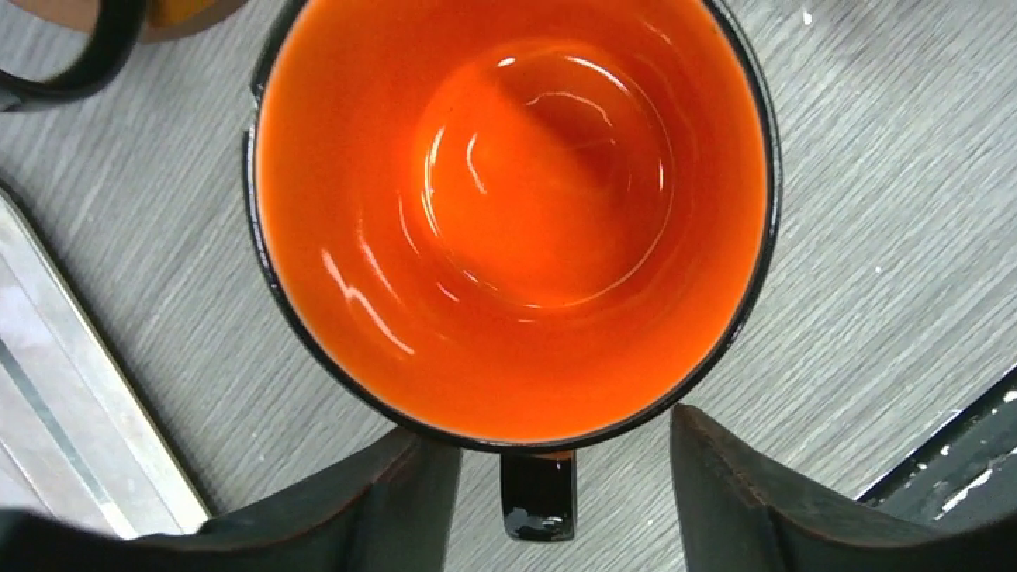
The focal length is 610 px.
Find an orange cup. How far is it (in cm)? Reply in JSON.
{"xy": [514, 155], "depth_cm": 15.7}
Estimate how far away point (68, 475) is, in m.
0.224
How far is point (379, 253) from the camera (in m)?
0.131
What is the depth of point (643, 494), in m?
0.217
